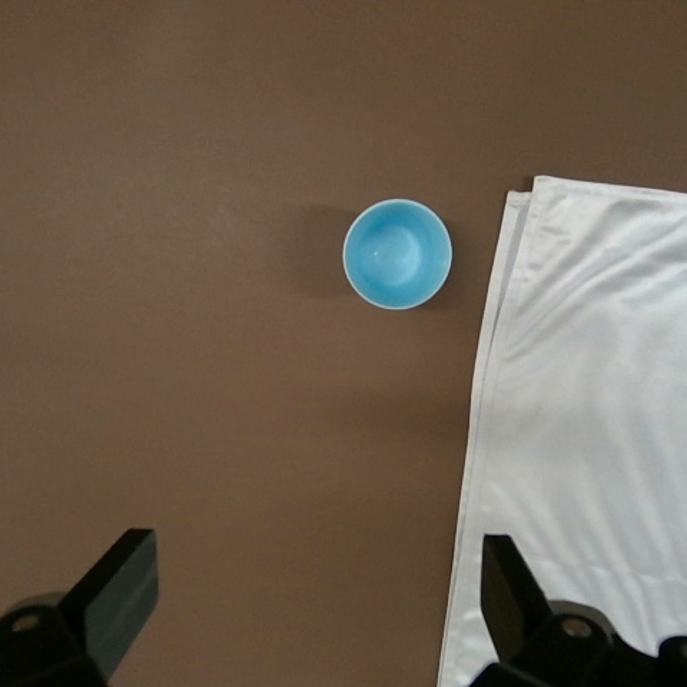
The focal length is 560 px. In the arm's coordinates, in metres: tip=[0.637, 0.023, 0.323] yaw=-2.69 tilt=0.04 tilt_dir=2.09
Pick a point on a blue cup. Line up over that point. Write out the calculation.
Blue cup: at (397, 244)
Spot straight below the gripper: (342, 374)
Error right in the image: about 0.048 m
Error up in the image: about 0.111 m
Image right, in the arm's axes = (cos(yaw), sin(yaw)) = (cos(-2.69), sin(-2.69)) = (-0.900, -0.436)
Image up, in the arm's axes = (-sin(yaw), cos(yaw)) = (0.436, -0.900)
Move = error right * image right + error up * image up = 0.048 * (-0.900, -0.436) + 0.111 * (0.436, -0.900) = (0.005, -0.121) m
Target = tip + move = (0.637, 0.023) + (0.005, -0.121) = (0.642, -0.098) m
Length of the move = sqrt(0.005^2 + (-0.121)^2) = 0.121 m
Lined up to begin with (within 0.02 m)? 0.121 >= 0.02, so no
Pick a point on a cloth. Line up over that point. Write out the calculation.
Cloth: at (639, 432)
Spot straight below the gripper: (342, 374)
Error right in the image: about 0.265 m
Error up in the image: about -0.060 m
Image right, in the arm's axes = (cos(yaw), sin(yaw)) = (cos(-2.69), sin(-2.69)) = (-0.900, -0.436)
Image up, in the arm's axes = (-sin(yaw), cos(yaw)) = (0.436, -0.900)
Move = error right * image right + error up * image up = 0.265 * (-0.900, -0.436) + (-0.060) * (0.436, -0.900) = (-0.265, -0.062) m
Target = tip + move = (0.637, 0.023) + (-0.265, -0.062) = (0.372, -0.039) m
Length of the move = sqrt((-0.265)^2 + (-0.062)^2) = 0.272 m
Lined up to begin with (within 0.02 m)? 0.272 >= 0.02, so no
